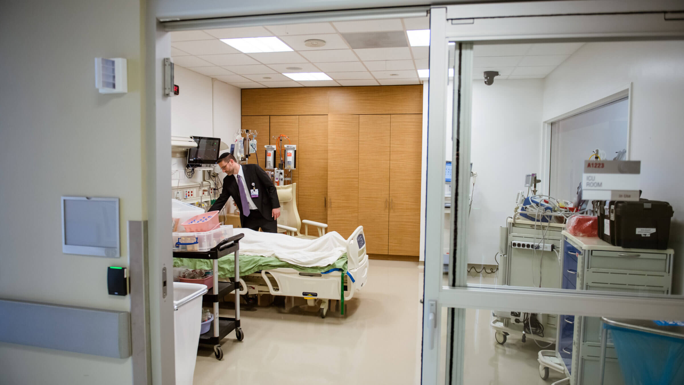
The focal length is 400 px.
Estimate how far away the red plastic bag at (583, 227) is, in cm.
158.5
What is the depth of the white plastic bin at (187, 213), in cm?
310.5
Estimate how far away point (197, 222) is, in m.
2.98
